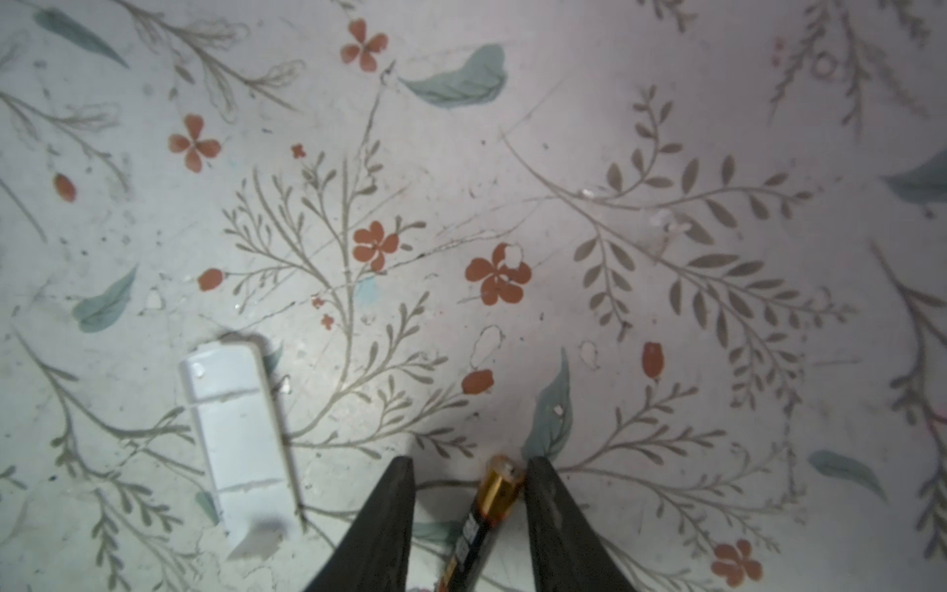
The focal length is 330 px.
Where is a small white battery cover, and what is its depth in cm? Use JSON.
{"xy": [238, 435], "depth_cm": 9.7}
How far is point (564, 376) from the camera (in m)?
0.094
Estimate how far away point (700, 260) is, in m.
0.089
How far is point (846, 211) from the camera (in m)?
0.086
